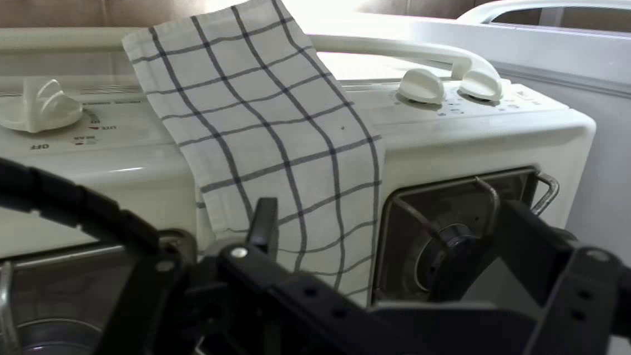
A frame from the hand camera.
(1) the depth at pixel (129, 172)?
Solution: 242 millimetres
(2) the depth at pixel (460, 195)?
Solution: 401 millimetres
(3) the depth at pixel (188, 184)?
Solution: 261 millimetres
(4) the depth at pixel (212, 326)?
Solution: 116 millimetres
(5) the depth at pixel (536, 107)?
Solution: 456 millimetres
